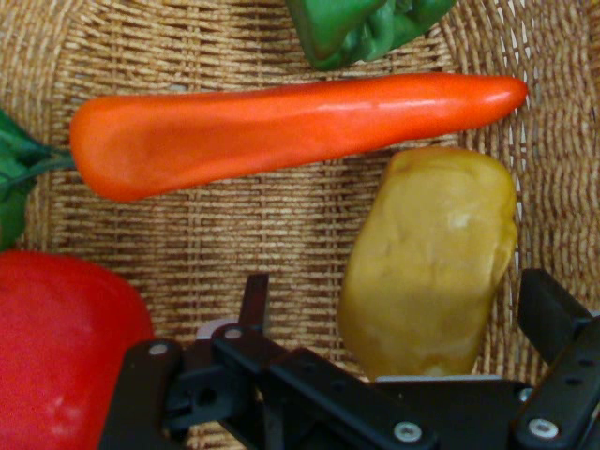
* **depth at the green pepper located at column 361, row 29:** 21 cm
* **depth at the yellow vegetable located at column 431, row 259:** 19 cm
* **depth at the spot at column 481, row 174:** 20 cm
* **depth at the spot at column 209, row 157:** 22 cm
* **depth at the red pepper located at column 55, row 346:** 18 cm
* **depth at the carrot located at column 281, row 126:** 22 cm
